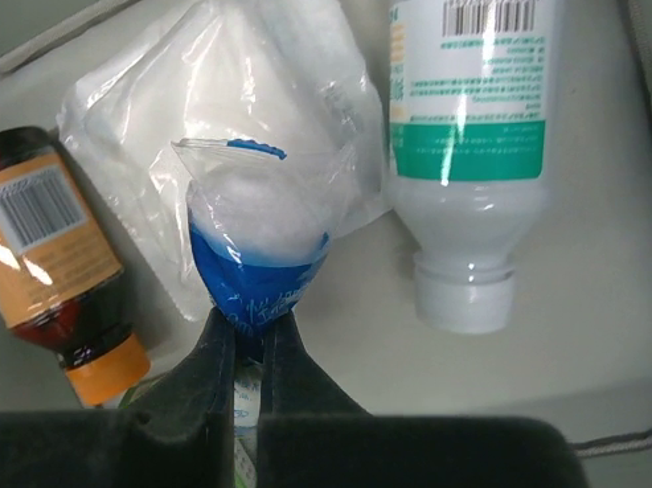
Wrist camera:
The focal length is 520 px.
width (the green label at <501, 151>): 1.4 centimetres
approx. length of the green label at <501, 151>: 3.7 centimetres
